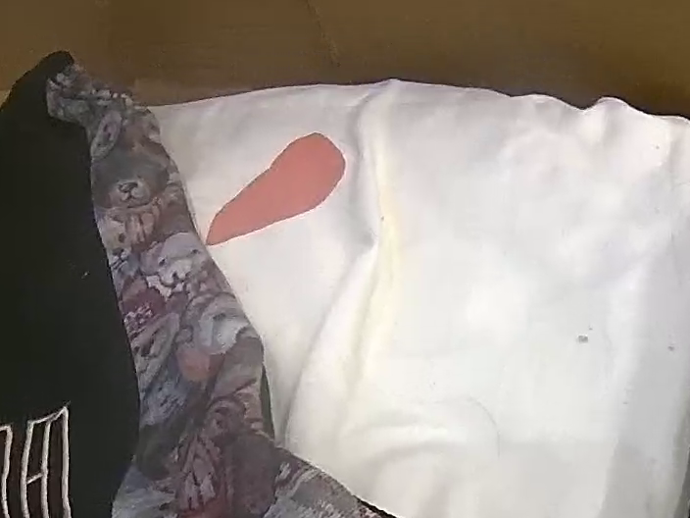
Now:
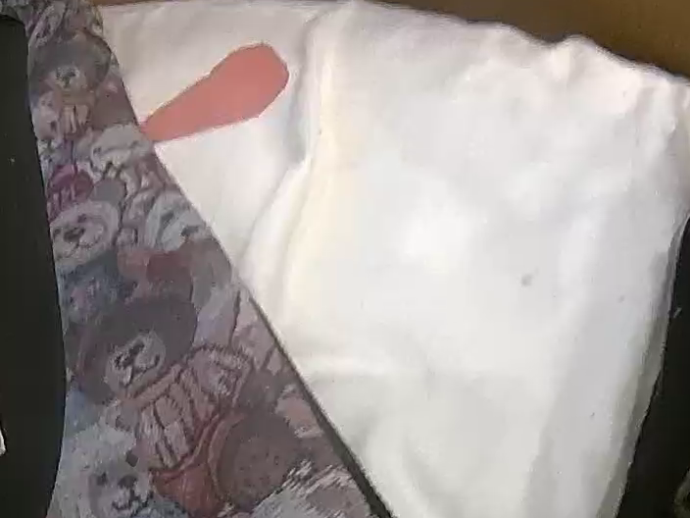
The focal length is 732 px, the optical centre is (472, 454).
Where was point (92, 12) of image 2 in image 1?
[147, 117]
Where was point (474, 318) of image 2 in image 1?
[536, 380]
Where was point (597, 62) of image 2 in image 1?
[628, 119]
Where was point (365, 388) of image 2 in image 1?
[440, 456]
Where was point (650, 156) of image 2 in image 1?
[687, 205]
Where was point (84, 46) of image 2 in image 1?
[143, 156]
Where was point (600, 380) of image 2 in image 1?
[656, 426]
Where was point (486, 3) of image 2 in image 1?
[519, 72]
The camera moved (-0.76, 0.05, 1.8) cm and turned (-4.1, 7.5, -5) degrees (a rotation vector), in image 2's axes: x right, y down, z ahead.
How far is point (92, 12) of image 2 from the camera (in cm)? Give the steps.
Match in image 1: (147, 117)
Lens distortion: too large to triangulate
Depth ≈ 29.6 cm
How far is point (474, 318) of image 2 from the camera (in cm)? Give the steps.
Match in image 1: (536, 380)
Lens distortion: small
Corrected for the turn = (536, 380) rotated by (4.1, -7.5, 5) degrees = (449, 329)
Disparity in x = 449 - 474 = -25 px
Pixels from centre = 449 - 472 = -23 px
Depth = (focal length · move right - pixels from centre · move ahead) / disparity = (732 · (-0.76) - (-23) · 1.8) / (-25) = (-556.32 - (-41.4)) / (-25) = -514.92 / (-25) = 20.6 cm
